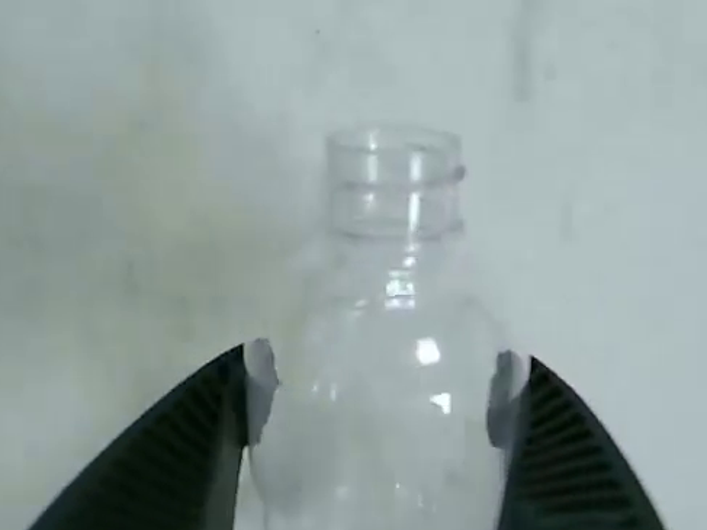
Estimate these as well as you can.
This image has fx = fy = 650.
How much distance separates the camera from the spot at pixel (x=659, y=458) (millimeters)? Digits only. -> 199
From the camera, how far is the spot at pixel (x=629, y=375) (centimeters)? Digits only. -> 19
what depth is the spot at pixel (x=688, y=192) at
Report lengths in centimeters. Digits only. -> 18
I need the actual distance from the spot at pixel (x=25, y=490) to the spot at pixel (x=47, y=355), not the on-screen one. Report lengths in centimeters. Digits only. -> 4
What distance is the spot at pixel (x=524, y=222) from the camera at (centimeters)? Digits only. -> 17
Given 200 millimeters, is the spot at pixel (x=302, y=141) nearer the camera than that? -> Yes.
